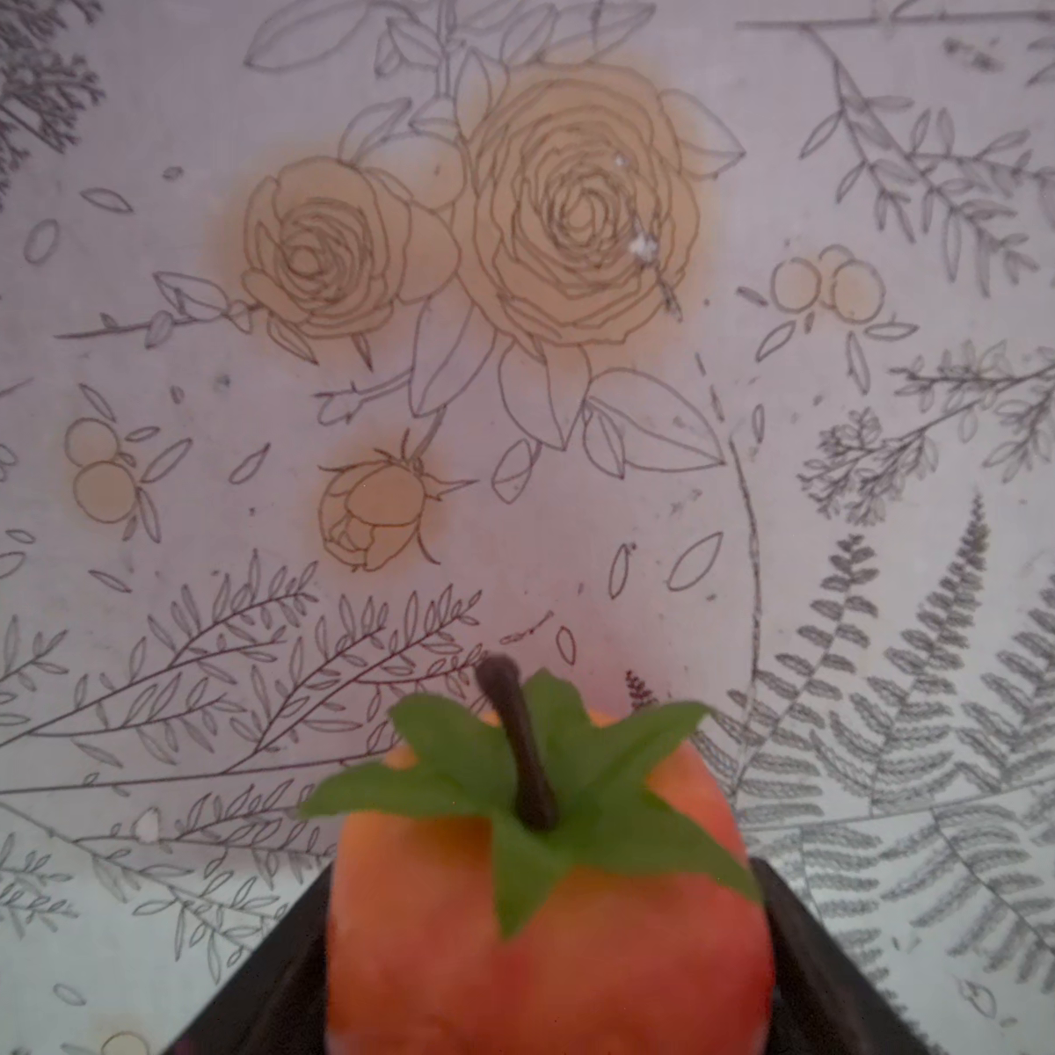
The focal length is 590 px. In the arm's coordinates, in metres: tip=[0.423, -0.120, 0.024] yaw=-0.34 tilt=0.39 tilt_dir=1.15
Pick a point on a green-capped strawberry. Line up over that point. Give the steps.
Green-capped strawberry: at (556, 951)
Going straight down, the gripper lands at: (546, 837)
Error right in the picture ≈ -0.001 m
Error up in the picture ≈ 0.015 m (as if seen from straight overhead; perspective puts the point's pixel below the landing spot)
Picture right, in the arm's axes = (cos(yaw), sin(yaw)) = (cos(-0.34), sin(-0.34)) = (0.943, -0.333)
Picture up, in the arm's axes = (-sin(yaw), cos(yaw)) = (0.333, 0.943)
Move = error right * picture right + error up * picture up = -0.001 * (0.943, -0.333) + 0.015 * (0.333, 0.943) = (0.004, 0.014) m
Goal = tip + move = (0.423, -0.120) + (0.004, 0.014) = (0.427, -0.106) m
Distance to move = sqrt(0.004^2 + 0.014^2) = 0.015 m
Lined up before moving (within 0.02 m)? 0.015 < 0.02, so yes
